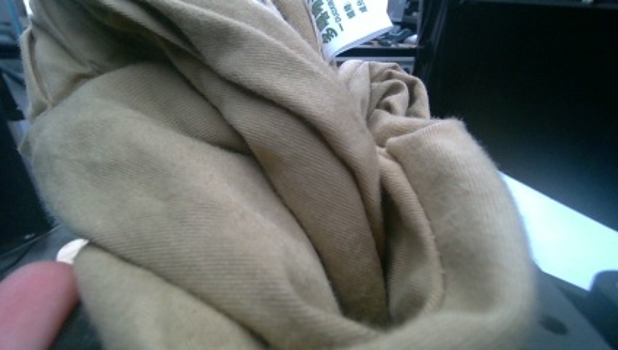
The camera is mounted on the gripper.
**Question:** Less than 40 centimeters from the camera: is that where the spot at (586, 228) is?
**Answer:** Nope

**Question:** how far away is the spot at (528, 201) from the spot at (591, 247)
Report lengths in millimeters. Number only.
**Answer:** 130

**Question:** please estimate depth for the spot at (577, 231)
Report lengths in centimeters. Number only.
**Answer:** 54.8

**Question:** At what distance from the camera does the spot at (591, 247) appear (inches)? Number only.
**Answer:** 20.1

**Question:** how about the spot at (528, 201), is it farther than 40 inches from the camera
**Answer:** Nope

